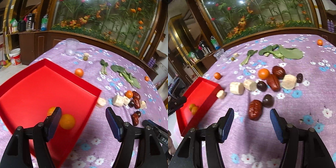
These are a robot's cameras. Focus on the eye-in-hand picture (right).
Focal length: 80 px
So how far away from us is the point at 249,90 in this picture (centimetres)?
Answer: 22.3 centimetres
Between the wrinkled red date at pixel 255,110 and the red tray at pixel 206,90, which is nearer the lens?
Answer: the wrinkled red date
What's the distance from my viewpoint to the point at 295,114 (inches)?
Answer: 5.2 inches
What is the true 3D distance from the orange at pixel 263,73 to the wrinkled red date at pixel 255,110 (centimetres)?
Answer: 11.0 centimetres
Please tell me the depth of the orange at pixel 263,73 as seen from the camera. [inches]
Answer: 8.7 inches
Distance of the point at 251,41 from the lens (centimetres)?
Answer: 62.3 centimetres
